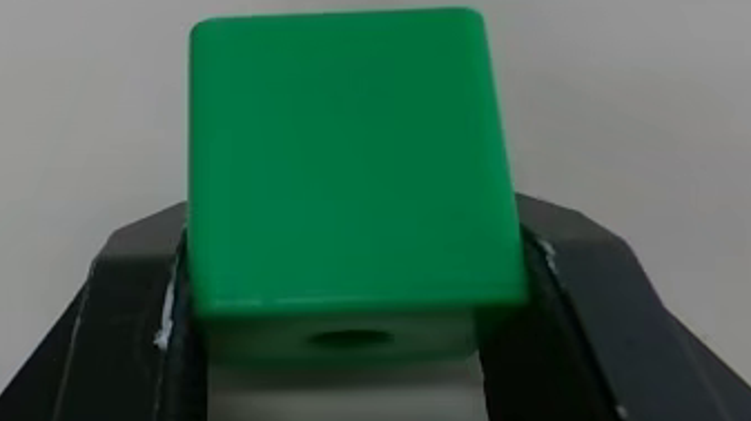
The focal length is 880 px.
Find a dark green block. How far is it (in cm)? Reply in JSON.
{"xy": [350, 181], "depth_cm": 7.5}
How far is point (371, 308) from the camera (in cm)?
7.1
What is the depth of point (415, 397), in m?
0.09
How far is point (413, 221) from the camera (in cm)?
7.3
